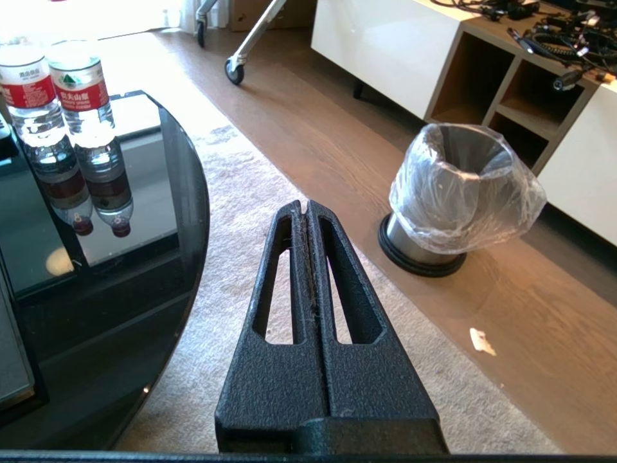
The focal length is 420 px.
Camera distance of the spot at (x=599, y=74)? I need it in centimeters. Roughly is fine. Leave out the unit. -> 98
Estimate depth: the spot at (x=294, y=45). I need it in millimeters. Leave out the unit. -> 1974
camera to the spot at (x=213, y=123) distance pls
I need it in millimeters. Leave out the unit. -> 1429
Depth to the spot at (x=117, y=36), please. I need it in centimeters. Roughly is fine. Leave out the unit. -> 186
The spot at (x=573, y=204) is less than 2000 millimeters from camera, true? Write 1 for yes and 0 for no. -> 1
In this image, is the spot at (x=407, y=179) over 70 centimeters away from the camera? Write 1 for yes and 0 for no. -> 1
